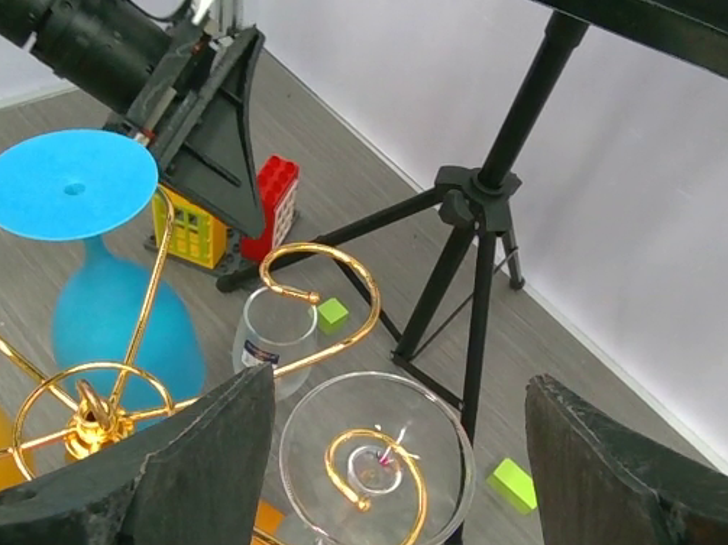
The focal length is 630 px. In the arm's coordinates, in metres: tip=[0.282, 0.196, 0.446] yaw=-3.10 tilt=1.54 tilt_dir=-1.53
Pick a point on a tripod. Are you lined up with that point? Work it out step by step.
Tripod: at (469, 194)
Where the gripper would land, going straight down: (328, 519)
Offset right in the picture ≈ 0.089 m
Offset up in the picture ≈ 0.261 m
Picture right, in the arm's axes = (cos(yaw), sin(yaw)) = (cos(-3.10), sin(-3.10)) = (-0.999, -0.042)
Picture up, in the arm's axes = (-sin(yaw), cos(yaw)) = (0.042, -0.999)
Move = offset right × picture right + offset up × picture up = 0.089 × (-0.999, -0.042) + 0.261 × (0.042, -0.999) = (-0.078, -0.264) m
Target = tip + move = (0.282, 0.196) + (-0.078, -0.264) = (0.204, -0.068) m
Length of the move = √((-0.078)² + (-0.264)²) = 0.275 m
Lined up (within 0.02 m)? 0.275 ≥ 0.02, so no
